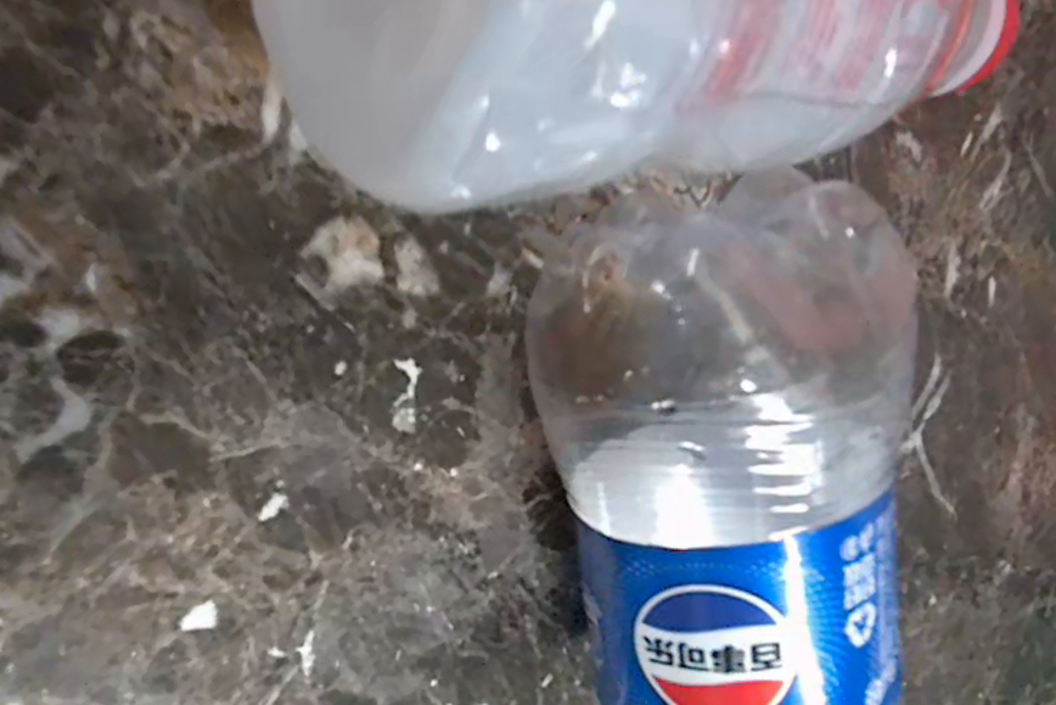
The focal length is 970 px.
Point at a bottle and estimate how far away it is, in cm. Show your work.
Location: (718, 345)
Edges: (583, 587), (896, 587)
Span in the image = 896 − 583 = 313 px
Physical span ≈ 5.3 cm
Distance from the camera = focal length × physical span ÷ span in the image = 970 × 5.3 ÷ 313 = 16.4 cm
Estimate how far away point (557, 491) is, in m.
0.200
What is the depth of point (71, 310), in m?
0.133
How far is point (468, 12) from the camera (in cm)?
9.9
